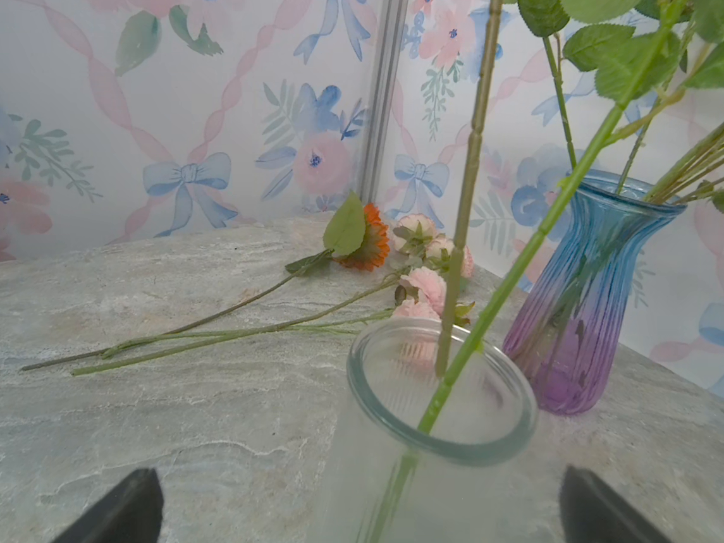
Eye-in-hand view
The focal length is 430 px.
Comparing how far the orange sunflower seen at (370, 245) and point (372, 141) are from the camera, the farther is point (372, 141).
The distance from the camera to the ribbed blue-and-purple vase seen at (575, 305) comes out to 16.5 inches.
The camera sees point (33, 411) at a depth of 13.9 inches.
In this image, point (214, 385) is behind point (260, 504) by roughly 3.6 inches.
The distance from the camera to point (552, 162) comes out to 25.7 inches.
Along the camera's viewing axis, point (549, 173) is 26.0 inches out.
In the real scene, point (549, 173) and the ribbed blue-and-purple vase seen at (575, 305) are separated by 12.2 inches, point to point.
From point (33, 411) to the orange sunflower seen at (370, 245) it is 16.5 inches.
